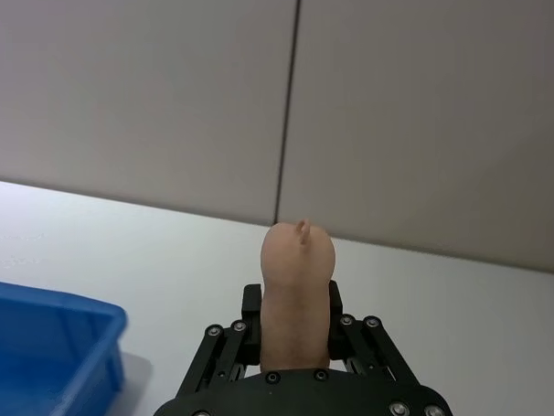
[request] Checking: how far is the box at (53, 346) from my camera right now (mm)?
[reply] 288
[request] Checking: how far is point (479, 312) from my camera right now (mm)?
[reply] 382
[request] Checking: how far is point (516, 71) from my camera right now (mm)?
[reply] 345
